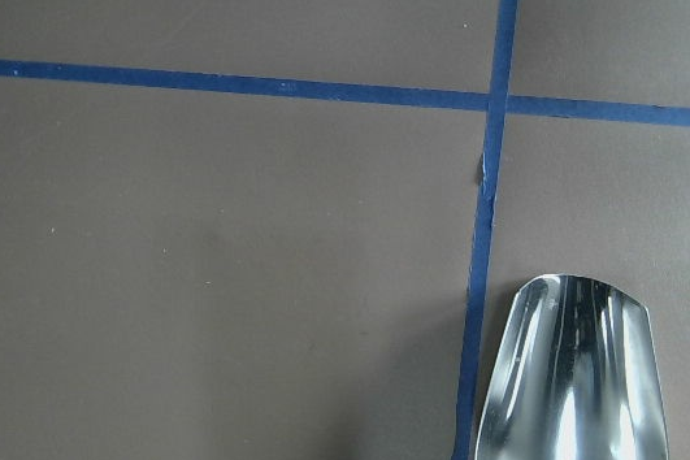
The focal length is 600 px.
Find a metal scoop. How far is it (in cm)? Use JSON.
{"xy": [573, 432], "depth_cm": 32.5}
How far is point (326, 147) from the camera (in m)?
0.35
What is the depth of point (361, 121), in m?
0.35
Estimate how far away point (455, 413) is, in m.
0.35
